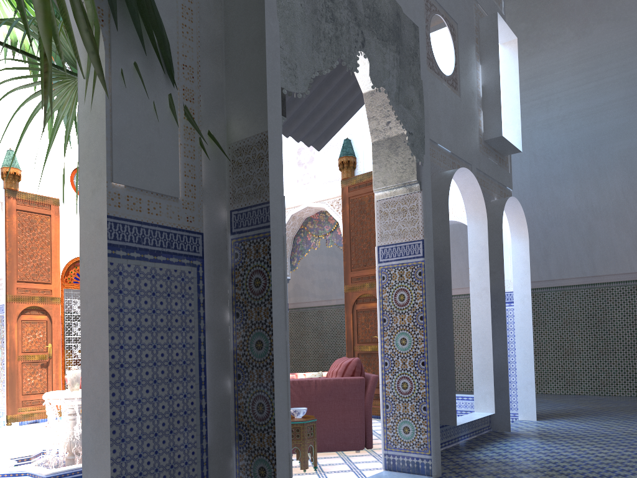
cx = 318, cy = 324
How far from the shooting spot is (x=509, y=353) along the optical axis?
478 cm

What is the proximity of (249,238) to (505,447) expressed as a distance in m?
2.32

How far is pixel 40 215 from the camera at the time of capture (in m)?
6.06

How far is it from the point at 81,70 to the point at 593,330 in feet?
20.7

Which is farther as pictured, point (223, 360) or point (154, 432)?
point (223, 360)

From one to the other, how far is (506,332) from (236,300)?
2.65 meters

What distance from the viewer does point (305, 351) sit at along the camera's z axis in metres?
9.14

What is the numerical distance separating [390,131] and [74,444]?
2913 millimetres

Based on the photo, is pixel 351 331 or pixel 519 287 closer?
pixel 519 287

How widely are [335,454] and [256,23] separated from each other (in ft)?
9.08

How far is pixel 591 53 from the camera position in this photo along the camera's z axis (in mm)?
6508

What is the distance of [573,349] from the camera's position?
21.6 feet

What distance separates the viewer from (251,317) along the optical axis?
202cm

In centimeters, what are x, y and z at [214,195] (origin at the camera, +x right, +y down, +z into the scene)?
(-39, -49, 206)

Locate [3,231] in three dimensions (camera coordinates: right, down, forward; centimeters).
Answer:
(-335, -100, 580)

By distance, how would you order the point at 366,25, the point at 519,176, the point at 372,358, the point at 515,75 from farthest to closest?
the point at 519,176 → the point at 372,358 → the point at 515,75 → the point at 366,25

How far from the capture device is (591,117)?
6498 mm

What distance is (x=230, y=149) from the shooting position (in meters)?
2.10

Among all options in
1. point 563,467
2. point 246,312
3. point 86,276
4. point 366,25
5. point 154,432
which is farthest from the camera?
point 563,467

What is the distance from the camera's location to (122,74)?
174 centimetres

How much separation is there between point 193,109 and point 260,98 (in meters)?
0.25

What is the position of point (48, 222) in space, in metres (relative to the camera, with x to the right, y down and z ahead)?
(-3.04, -1.15, 6.13)
